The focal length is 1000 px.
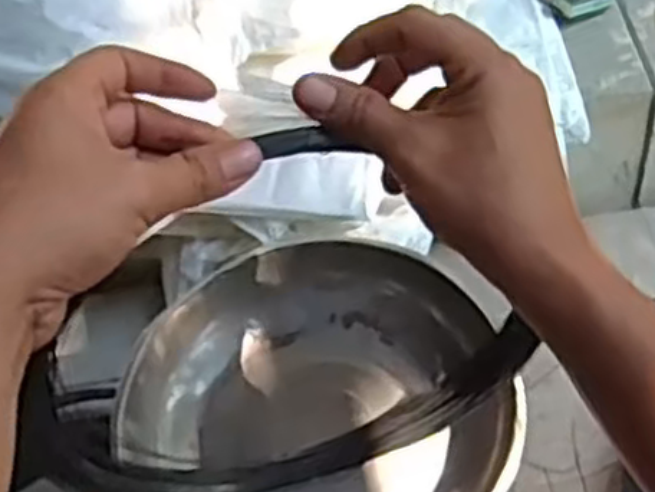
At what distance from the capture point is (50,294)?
1.277ft

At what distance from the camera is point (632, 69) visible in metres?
0.973

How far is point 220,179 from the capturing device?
43.2 cm

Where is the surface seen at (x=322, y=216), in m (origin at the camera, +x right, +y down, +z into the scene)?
(-0.002, -0.026, 0.849)

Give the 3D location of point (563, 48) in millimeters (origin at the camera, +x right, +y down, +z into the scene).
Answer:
(242, -201, 991)

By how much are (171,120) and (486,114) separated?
144 mm

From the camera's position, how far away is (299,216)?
0.852 meters

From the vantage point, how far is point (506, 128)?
40.8 cm

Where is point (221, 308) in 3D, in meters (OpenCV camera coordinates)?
(-0.069, 0.041, 0.708)

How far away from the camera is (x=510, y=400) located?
0.622 meters

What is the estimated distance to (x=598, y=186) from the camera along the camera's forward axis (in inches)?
41.49

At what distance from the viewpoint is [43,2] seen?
88.3cm

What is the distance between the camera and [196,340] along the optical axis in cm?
68.2
